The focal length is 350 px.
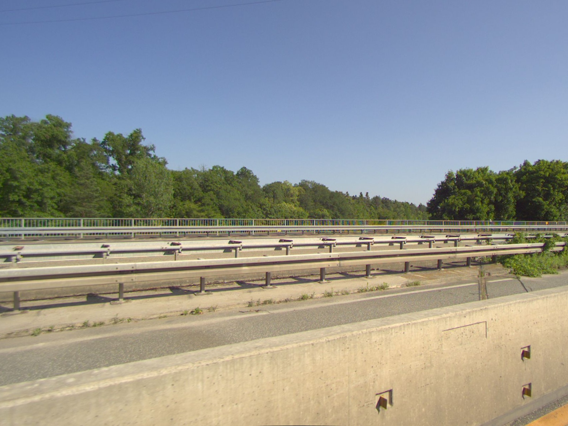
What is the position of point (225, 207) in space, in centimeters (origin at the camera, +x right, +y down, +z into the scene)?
(-1263, -120, 7732)

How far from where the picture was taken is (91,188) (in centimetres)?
4801

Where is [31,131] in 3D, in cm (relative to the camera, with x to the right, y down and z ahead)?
(-3677, -1134, 5308)

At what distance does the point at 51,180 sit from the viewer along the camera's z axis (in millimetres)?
46951

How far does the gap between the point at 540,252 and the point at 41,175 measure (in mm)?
48348

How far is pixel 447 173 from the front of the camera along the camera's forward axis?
149 ft

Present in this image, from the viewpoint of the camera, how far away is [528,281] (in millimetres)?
8137

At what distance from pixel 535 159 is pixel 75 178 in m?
70.2

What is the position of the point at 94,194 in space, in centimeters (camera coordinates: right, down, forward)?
(-2533, -244, 4825)

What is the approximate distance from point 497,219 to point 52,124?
68.3m

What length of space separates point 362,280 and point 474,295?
224cm

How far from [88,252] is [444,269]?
28.0ft

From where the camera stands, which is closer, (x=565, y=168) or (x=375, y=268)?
(x=375, y=268)

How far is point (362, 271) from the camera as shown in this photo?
8.65 m

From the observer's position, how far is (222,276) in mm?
7355

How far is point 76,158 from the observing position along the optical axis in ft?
188

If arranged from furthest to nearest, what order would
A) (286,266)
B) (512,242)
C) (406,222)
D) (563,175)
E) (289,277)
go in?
1. (563,175)
2. (406,222)
3. (512,242)
4. (289,277)
5. (286,266)

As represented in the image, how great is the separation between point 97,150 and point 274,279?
61.6m

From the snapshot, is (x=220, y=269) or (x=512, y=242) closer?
(x=220, y=269)

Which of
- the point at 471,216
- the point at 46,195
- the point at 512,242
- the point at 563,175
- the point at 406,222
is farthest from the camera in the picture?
the point at 563,175

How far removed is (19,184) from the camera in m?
40.4

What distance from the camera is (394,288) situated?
7.44 metres

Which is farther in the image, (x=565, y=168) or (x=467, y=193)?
(x=565, y=168)
